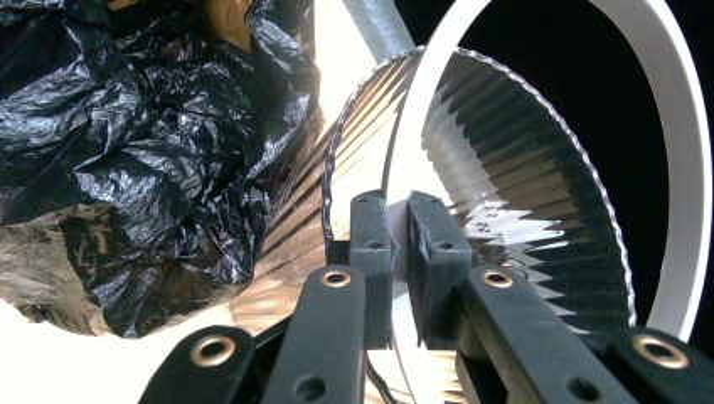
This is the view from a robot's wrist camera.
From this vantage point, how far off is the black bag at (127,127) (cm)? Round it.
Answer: About 17 centimetres.
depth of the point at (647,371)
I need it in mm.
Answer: 53 millimetres, roughly.
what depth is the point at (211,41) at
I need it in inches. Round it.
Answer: 13 inches or so.
